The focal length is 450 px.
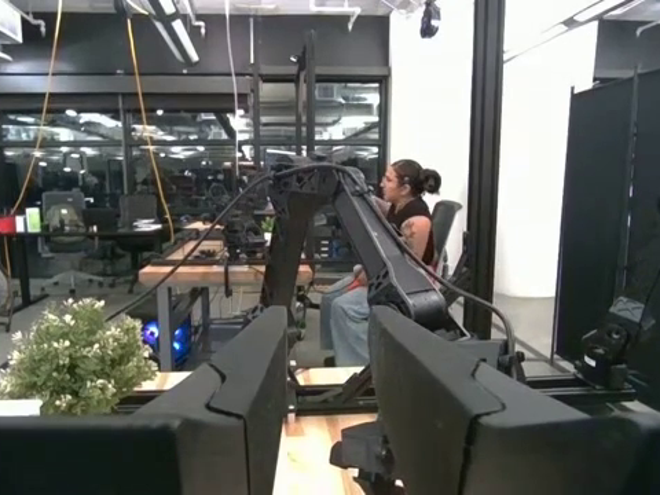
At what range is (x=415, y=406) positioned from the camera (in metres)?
0.08

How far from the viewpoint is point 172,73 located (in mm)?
4082

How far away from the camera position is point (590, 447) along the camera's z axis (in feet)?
0.13

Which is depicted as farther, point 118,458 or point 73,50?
point 73,50

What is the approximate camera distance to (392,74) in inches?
173.42

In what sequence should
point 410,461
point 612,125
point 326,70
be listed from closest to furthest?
point 410,461, point 612,125, point 326,70

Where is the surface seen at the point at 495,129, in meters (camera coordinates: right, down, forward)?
(0.245, -0.175, 0.688)

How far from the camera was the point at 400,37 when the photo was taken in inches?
170.49

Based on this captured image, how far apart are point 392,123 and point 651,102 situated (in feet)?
8.03

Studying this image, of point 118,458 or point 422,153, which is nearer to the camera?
point 118,458

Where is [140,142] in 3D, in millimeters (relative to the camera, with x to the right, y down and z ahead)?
(-1828, -1016, 4155)

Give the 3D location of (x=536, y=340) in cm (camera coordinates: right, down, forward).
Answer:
(144.6, 65.5, 325.2)

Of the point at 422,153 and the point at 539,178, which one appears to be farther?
the point at 422,153

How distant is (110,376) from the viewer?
53.5cm

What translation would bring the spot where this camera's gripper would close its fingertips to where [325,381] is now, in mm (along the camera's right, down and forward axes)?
(-11, 225, 705)

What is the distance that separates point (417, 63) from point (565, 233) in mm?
2214

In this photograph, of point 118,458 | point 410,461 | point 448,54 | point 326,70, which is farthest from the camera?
point 326,70

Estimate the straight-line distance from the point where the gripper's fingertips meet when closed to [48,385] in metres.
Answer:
0.53

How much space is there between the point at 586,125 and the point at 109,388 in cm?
284.3

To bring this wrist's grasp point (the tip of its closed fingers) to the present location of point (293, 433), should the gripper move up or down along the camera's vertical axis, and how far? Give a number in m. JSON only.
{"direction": "down", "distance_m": 0.263}

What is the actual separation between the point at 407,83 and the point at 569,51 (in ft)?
4.36

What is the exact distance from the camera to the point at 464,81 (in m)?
3.87

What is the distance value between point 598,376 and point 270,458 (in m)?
0.88

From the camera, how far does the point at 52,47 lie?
12.822 feet

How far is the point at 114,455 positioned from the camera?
0.110 ft

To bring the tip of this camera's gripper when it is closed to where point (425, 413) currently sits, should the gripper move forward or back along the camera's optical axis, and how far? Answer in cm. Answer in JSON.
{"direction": "back", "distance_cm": 3.5}

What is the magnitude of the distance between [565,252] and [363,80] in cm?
259.7
